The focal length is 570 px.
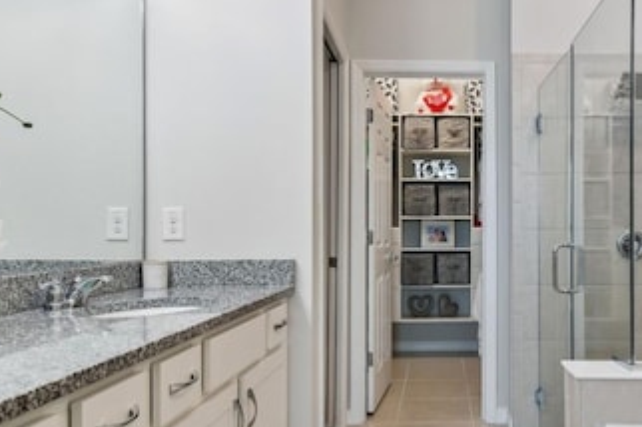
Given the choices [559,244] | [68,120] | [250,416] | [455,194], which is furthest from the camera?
[455,194]

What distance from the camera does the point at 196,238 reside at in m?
2.26

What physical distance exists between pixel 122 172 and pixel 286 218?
59 cm

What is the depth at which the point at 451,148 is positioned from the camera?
15.3 feet

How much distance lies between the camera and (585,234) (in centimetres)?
240

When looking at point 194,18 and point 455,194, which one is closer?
point 194,18

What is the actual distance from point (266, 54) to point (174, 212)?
68 centimetres

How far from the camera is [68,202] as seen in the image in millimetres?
2042

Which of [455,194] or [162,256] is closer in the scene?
[162,256]

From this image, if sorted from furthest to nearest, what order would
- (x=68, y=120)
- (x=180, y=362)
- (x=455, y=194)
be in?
(x=455, y=194) → (x=68, y=120) → (x=180, y=362)

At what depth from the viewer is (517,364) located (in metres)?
2.84

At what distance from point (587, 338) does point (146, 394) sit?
1755mm

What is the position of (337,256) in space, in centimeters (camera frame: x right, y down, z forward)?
(11, 23, 306)

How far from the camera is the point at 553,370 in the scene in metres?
2.64

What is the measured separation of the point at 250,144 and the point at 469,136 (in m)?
2.88

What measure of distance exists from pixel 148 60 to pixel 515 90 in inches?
68.9

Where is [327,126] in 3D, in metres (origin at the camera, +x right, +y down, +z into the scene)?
(0.06, -0.45, 3.04)

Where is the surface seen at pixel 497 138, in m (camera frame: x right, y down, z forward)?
(0.99, -0.42, 3.03)

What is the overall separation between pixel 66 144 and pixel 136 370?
43.2 inches

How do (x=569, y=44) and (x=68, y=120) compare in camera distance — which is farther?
(x=569, y=44)

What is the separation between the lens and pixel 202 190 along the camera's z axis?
2267mm

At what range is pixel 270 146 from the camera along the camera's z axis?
7.23ft

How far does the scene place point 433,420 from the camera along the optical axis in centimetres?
312
